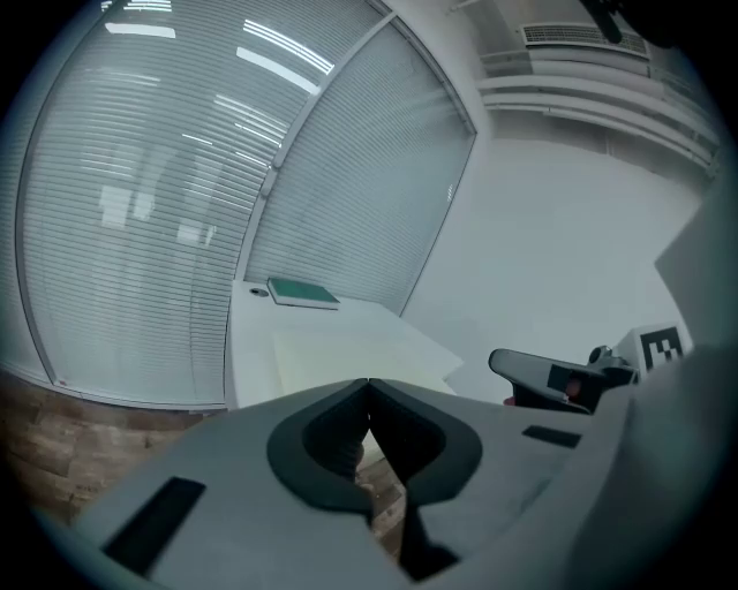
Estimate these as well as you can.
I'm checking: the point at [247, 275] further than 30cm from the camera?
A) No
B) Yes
B
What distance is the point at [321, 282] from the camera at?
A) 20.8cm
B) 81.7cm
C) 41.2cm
B
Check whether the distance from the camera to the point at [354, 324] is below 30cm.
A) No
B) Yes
A
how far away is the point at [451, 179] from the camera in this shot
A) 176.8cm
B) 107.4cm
B
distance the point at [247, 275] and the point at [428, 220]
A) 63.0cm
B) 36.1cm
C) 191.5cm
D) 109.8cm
D
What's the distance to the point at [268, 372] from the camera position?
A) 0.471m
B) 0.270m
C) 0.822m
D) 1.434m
B
